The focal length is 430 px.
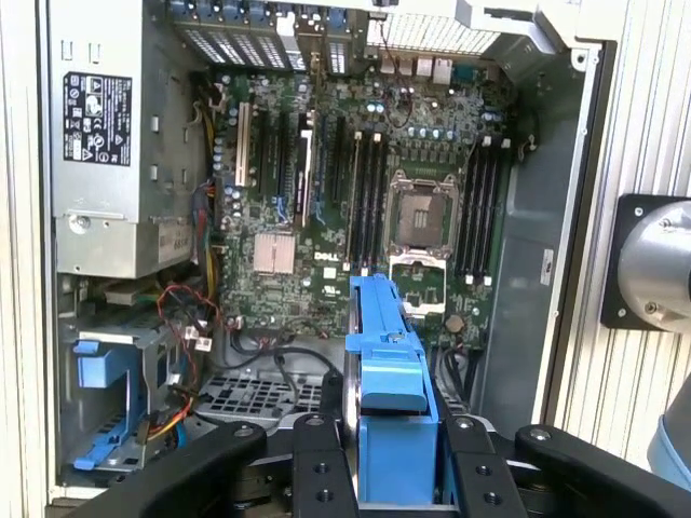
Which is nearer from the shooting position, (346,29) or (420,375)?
(420,375)

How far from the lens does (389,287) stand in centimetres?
20.5

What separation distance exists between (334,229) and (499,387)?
0.245 m

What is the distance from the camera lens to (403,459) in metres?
0.113

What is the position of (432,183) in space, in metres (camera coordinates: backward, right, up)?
(-0.469, 0.096, 0.089)

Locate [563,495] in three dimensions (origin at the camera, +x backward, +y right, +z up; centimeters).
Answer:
(-10.6, 5.5, -5.8)

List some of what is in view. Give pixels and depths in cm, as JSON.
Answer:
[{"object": "open computer case", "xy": [550, 282], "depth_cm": 36.2}]

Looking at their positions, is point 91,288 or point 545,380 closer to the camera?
point 545,380

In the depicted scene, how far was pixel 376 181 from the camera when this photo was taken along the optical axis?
467 mm

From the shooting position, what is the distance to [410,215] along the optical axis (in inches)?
18.68

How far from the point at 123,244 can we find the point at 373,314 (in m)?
0.251

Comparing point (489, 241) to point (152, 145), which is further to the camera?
point (489, 241)

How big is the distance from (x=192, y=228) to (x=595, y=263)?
46.9cm

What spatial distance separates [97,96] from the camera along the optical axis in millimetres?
314

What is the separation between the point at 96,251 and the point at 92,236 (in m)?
0.012

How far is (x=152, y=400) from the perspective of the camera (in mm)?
367

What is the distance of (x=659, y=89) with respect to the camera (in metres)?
0.482

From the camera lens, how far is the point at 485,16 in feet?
1.042
